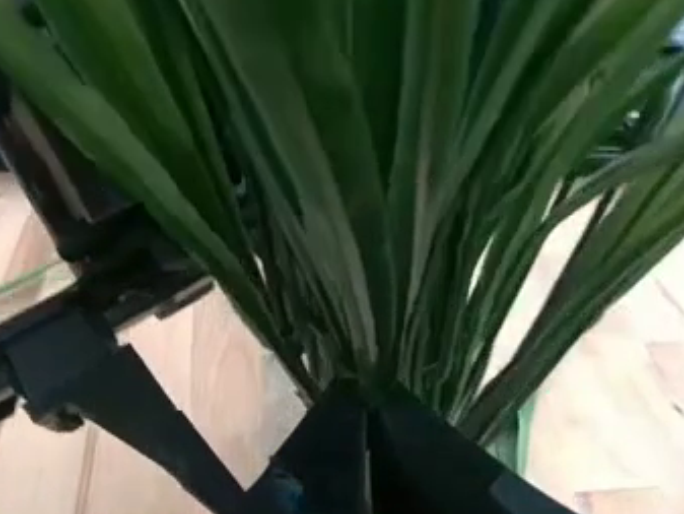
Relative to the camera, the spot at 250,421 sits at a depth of 33 centimetres.
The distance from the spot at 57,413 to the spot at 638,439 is 31 centimetres.
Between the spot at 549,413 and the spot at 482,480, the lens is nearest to the spot at 482,480.
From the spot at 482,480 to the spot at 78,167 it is 14 centimetres.
